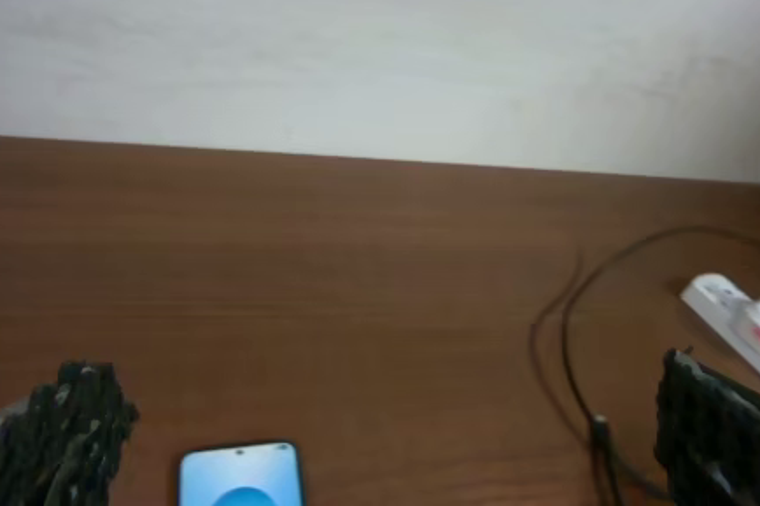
How far the fingers are from the phone?
Answer: 320 mm
